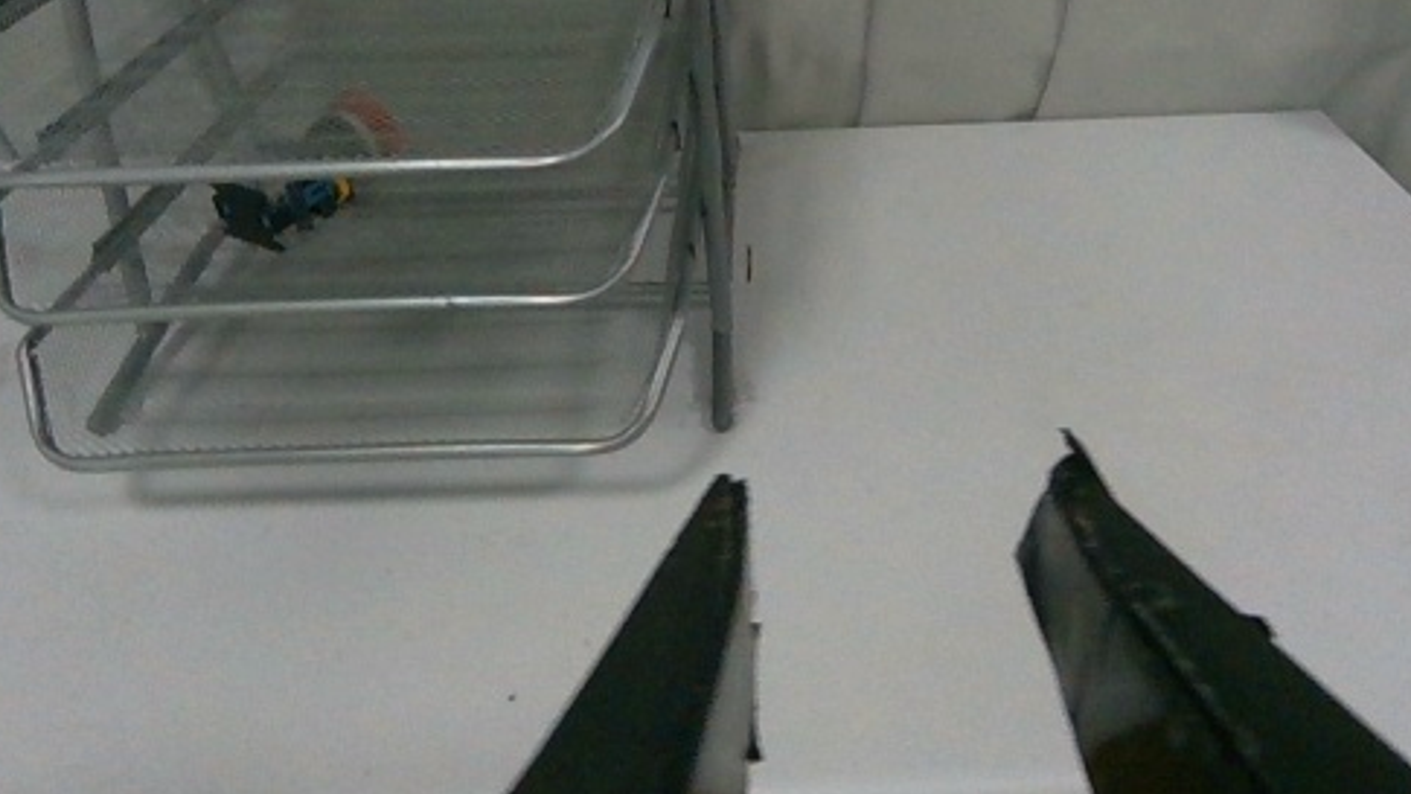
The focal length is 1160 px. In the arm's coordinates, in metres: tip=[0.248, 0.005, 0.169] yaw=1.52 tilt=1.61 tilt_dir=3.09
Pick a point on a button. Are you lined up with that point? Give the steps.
Button: pixel (286, 210)
Going straight down, the gripper lands: below the image
Gap right in the image ≈ -0.200 m
Gap up in the image ≈ 0.339 m
Image right, in the arm's axes = (cos(yaw), sin(yaw)) = (cos(1.52), sin(1.52)) = (0.051, 0.999)
Image up, in the arm's axes = (-sin(yaw), cos(yaw)) = (-0.999, 0.051)
Move = gap right × image right + gap up × image up = -0.200 × (0.051, 0.999) + 0.339 × (-0.999, 0.051) = (-0.349, -0.183) m
Goal = tip + move = (0.248, 0.005) + (-0.349, -0.183) = (-0.101, -0.178) m
Length of the move = √((-0.349)² + (-0.183)²) = 0.394 m
Lined up (within 0.02 m)? 0.394 ≥ 0.02, so no
